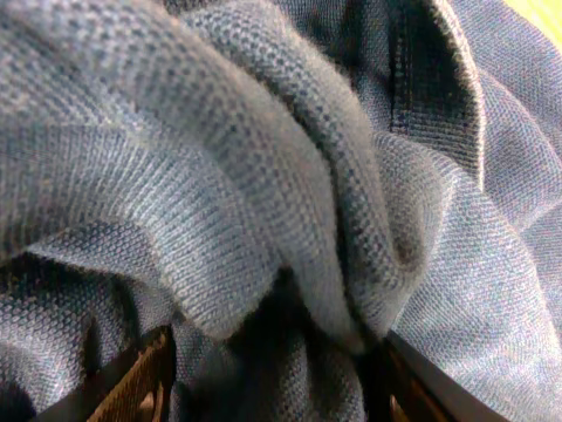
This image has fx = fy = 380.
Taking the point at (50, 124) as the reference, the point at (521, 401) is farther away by 5.0 cm.
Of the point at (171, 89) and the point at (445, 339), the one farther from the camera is the point at (445, 339).
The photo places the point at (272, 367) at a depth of 8.9 cm.
